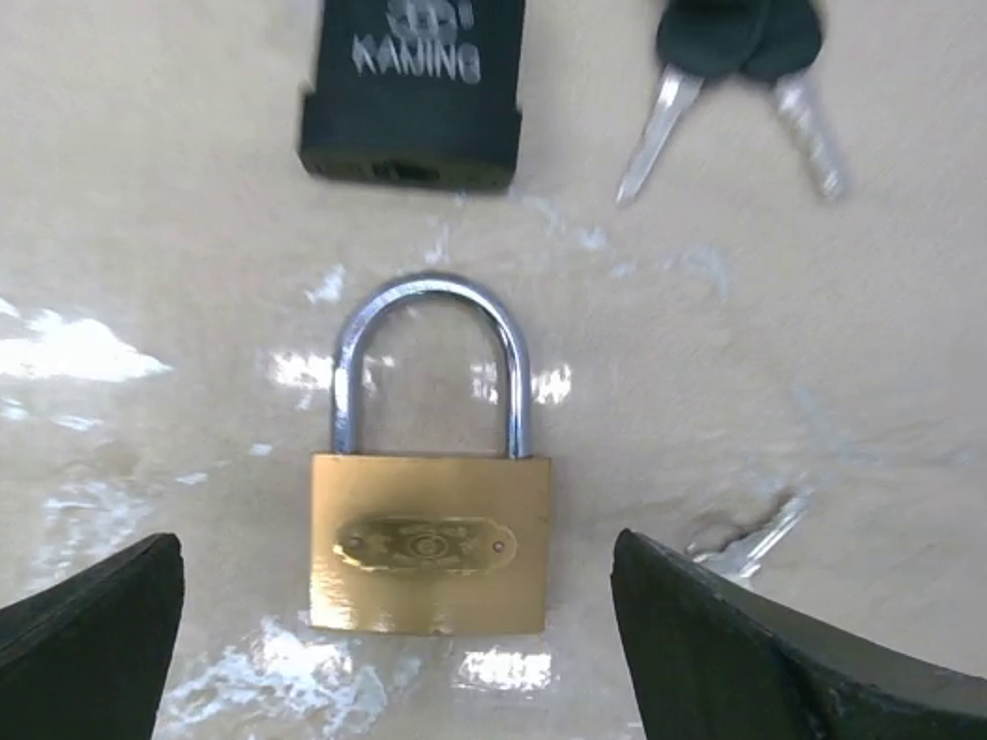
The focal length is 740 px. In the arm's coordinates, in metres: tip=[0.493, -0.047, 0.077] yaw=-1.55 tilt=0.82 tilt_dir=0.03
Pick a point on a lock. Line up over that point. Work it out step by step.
Lock: pixel (431, 544)
Spot straight below the gripper: (401, 515)
Error right in the image: about 0.008 m
Error up in the image: about -0.008 m
Image right, in the arm's axes = (cos(yaw), sin(yaw)) = (cos(-1.55), sin(-1.55)) = (0.021, -1.000)
Image up, in the arm's axes = (-sin(yaw), cos(yaw)) = (1.000, 0.021)
Move = error right * image right + error up * image up = 0.008 * (0.021, -1.000) + (-0.008) * (1.000, 0.021) = (-0.008, -0.008) m
Goal = tip + move = (0.493, -0.047) + (-0.008, -0.008) = (0.485, -0.055) m
Length of the move = sqrt((-0.008)^2 + (-0.008)^2) = 0.011 m
Lined up before the move (within 0.02 m)? 0.011 < 0.02, so yes
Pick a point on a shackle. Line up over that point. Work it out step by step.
Shackle: pixel (411, 289)
Spot straight below the gripper: (401, 515)
Error right in the image: about 0.002 m
Error up in the image: about 0.063 m
Image right, in the arm's axes = (cos(yaw), sin(yaw)) = (cos(-1.55), sin(-1.55)) = (0.021, -1.000)
Image up, in the arm's axes = (-sin(yaw), cos(yaw)) = (1.000, 0.021)
Move = error right * image right + error up * image up = 0.002 * (0.021, -1.000) + 0.063 * (1.000, 0.021) = (0.063, -0.001) m
Goal = tip + move = (0.493, -0.047) + (0.063, -0.001) = (0.556, -0.048) m
Length of the move = sqrt(0.063^2 + (-0.001)^2) = 0.063 m
Lined up before the move (within 0.02 m)? 0.063 >= 0.02, so no
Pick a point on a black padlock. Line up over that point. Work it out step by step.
Black padlock: pixel (411, 107)
Spot straight below the gripper: (401, 515)
Error right in the image: about 0.003 m
Error up in the image: about 0.103 m
Image right, in the arm's axes = (cos(yaw), sin(yaw)) = (cos(-1.55), sin(-1.55)) = (0.021, -1.000)
Image up, in the arm's axes = (-sin(yaw), cos(yaw)) = (1.000, 0.021)
Move = error right * image right + error up * image up = 0.003 * (0.021, -1.000) + 0.103 * (1.000, 0.021) = (0.103, -0.001) m
Goal = tip + move = (0.493, -0.047) + (0.103, -0.001) = (0.596, -0.048) m
Length of the move = sqrt(0.103^2 + (-0.001)^2) = 0.103 m
Lined up before the move (within 0.02 m)? 0.103 >= 0.02, so no
